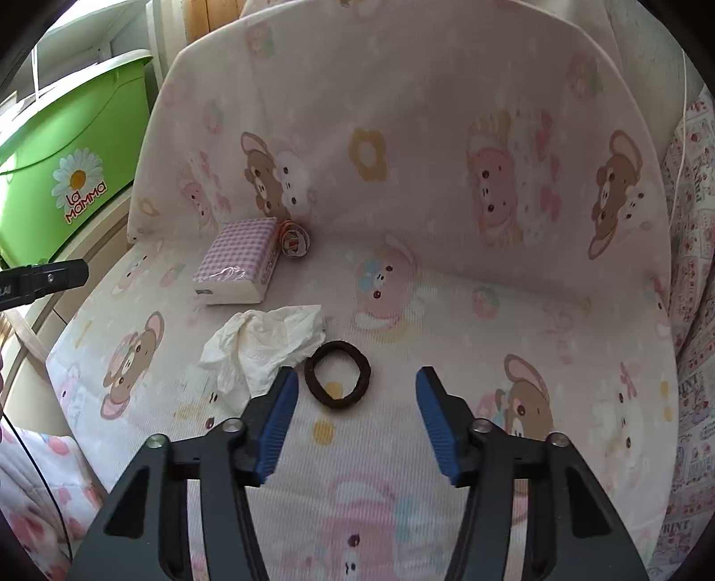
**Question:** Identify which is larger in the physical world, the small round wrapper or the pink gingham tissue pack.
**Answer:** pink gingham tissue pack

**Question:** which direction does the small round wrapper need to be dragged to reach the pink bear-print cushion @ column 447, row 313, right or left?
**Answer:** right

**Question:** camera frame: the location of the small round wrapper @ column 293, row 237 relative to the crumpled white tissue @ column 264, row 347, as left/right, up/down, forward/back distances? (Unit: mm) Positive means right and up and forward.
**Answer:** [1, 76, 64]

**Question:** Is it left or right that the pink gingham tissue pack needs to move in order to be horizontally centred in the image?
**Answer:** right

